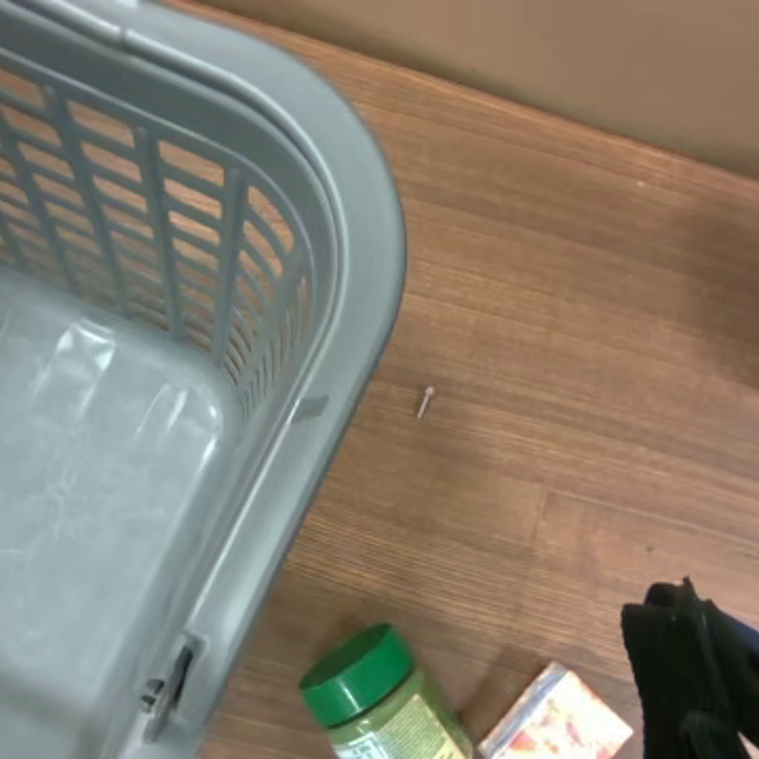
Prompt: Next target the grey basket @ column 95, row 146: what gripper-frame move gets the fingertips there?
[A] left by 7.7 centimeters; down by 3.8 centimeters; forward by 20.4 centimeters
[B] left by 7.7 centimeters; up by 3.8 centimeters; forward by 20.4 centimeters
[C] right by 7.7 centimeters; down by 3.8 centimeters; forward by 20.4 centimeters
[D] right by 7.7 centimeters; up by 3.8 centimeters; forward by 20.4 centimeters
Response: [B] left by 7.7 centimeters; up by 3.8 centimeters; forward by 20.4 centimeters

